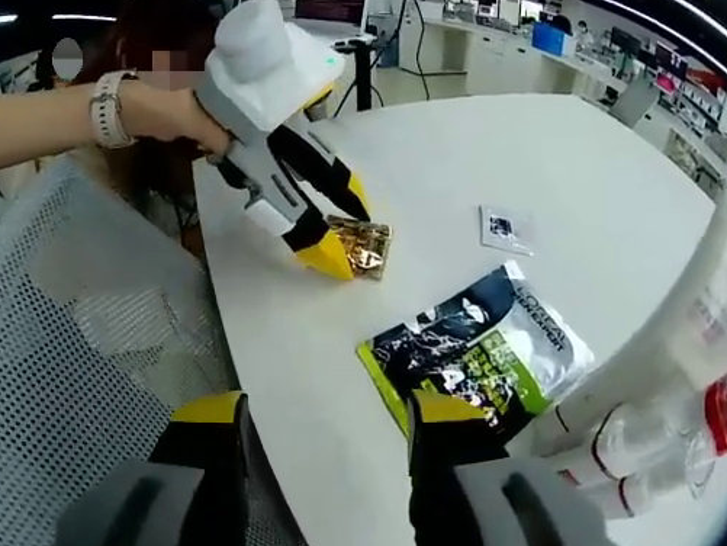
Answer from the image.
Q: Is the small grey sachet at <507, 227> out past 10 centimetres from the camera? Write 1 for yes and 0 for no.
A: 1
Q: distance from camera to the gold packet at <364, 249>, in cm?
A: ~24.8 centimetres
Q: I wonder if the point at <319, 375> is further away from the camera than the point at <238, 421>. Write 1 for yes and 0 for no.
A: 1
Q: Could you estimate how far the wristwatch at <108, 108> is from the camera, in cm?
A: ~12.3 centimetres
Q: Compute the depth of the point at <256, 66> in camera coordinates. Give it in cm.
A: ~12.1 centimetres
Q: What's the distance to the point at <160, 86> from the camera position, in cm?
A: ~13.9 centimetres
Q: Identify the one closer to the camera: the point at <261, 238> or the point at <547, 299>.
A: the point at <547, 299>
